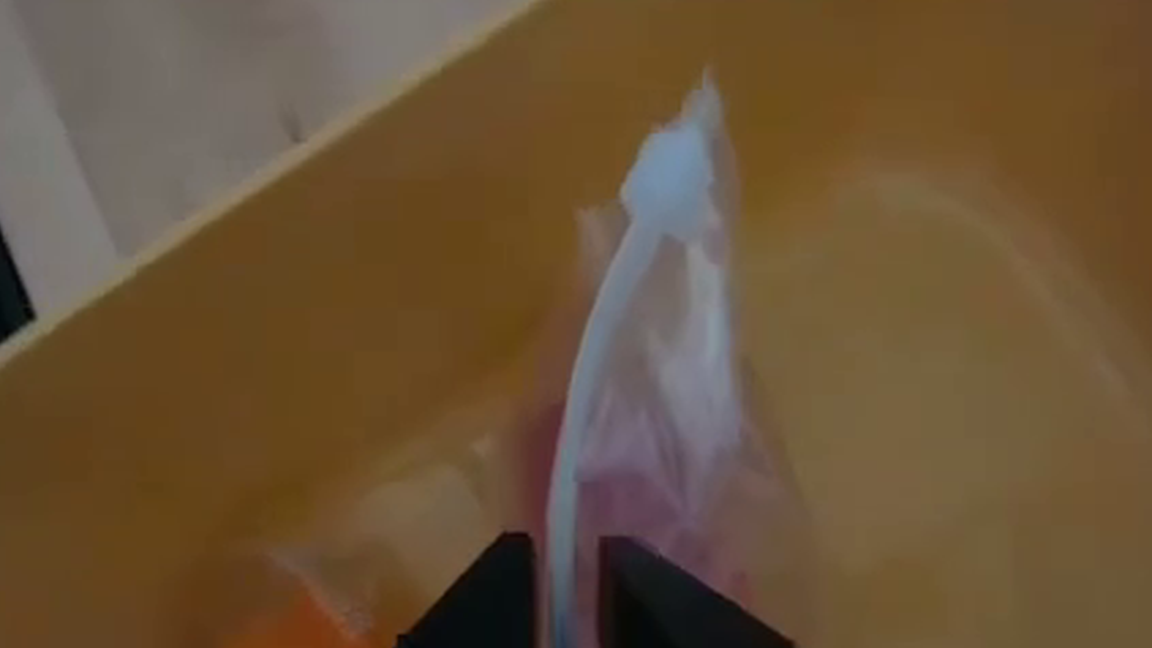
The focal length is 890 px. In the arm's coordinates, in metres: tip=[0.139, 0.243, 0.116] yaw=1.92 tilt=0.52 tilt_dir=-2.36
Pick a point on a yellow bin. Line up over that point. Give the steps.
Yellow bin: at (1038, 93)
Where the gripper would land: (642, 531)
Offset right in the image ≈ 0.089 m
Offset up in the image ≈ 0.096 m
Image right, in the arm's axes = (cos(yaw), sin(yaw)) = (cos(1.92), sin(1.92)) = (-0.342, 0.940)
Image up, in the arm's axes = (-sin(yaw), cos(yaw)) = (-0.940, -0.342)
Move = offset right × image right + offset up × image up = 0.089 × (-0.342, 0.940) + 0.096 × (-0.940, -0.342) = (-0.121, 0.051) m
Target = tip + move = (0.139, 0.243) + (-0.121, 0.051) = (0.018, 0.294) m
Length of the move = √((-0.121)² + 0.051²) = 0.131 m
Lined up to begin with (within 0.02 m)? 0.131 ≥ 0.02, so no
